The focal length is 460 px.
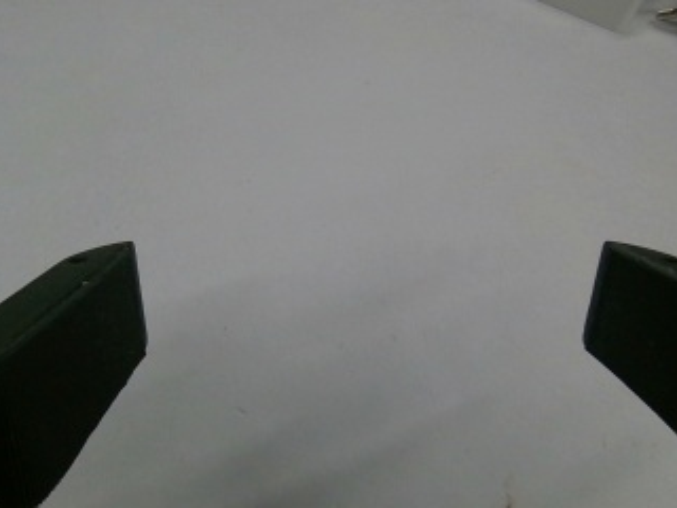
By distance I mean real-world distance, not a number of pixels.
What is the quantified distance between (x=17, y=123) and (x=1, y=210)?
0.047 meters

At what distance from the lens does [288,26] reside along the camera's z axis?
0.831 ft

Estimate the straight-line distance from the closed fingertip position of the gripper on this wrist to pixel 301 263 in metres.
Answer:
0.054

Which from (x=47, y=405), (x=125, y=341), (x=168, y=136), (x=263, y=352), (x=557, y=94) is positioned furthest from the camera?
(x=557, y=94)

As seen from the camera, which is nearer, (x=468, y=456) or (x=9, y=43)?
(x=468, y=456)

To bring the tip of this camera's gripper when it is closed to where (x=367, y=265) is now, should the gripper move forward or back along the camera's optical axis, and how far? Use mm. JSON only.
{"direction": "forward", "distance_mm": 53}

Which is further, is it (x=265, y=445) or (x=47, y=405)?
(x=265, y=445)

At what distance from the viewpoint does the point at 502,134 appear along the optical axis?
0.218 m

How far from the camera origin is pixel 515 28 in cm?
28.4

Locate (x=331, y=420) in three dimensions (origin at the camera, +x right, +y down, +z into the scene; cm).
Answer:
(-0.2, 4.7, 13.1)

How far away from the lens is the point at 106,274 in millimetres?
77

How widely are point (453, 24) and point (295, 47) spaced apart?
10.4 cm

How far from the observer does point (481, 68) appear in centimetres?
25.1

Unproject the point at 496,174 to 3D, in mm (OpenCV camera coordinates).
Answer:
(69, -35, 201)

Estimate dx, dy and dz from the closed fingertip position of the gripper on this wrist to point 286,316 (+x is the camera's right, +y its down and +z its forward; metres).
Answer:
(-0.026, 0.018, 0.037)

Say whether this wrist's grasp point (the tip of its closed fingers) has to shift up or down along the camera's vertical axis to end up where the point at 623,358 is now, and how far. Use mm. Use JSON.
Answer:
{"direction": "down", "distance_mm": 18}

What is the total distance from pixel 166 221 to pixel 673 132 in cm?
25.2

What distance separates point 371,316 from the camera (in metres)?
0.152

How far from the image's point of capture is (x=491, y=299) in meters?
0.162

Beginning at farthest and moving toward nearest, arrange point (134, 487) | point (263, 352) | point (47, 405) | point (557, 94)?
point (557, 94)
point (263, 352)
point (134, 487)
point (47, 405)

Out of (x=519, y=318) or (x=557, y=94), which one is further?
(x=557, y=94)

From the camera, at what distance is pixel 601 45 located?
28.4cm

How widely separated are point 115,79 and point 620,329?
0.219 meters

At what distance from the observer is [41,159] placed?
0.175m

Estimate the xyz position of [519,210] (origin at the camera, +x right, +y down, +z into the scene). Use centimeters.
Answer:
(7.5, -1.8, 19.0)

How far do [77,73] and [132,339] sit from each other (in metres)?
0.176

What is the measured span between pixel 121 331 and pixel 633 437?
147 mm
